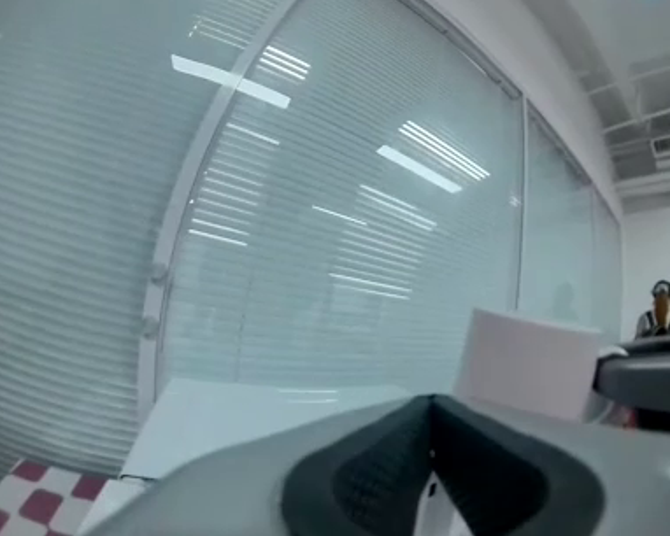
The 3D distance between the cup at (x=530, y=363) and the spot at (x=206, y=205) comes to 63 centimetres.
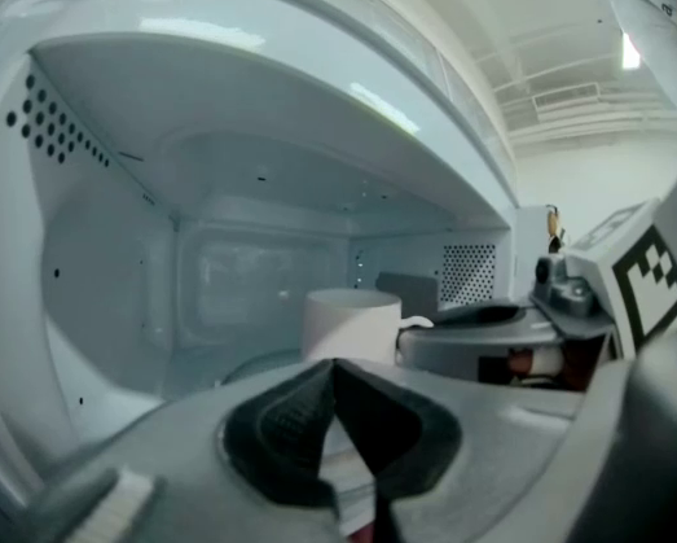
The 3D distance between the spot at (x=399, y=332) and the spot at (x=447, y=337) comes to 4 centimetres.
